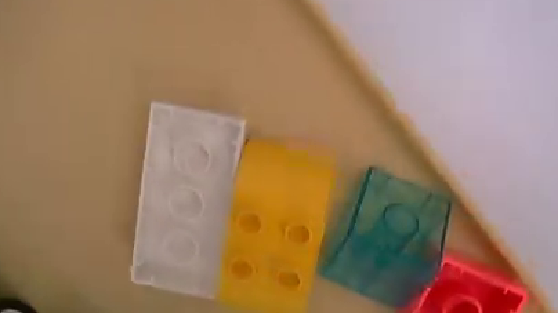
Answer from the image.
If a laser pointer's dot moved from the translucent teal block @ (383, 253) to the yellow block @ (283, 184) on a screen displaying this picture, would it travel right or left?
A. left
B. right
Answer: A.
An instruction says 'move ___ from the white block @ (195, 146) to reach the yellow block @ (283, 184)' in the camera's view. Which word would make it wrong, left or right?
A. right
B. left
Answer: B.
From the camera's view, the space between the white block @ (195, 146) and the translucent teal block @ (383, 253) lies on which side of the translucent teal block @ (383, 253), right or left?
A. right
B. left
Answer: B.
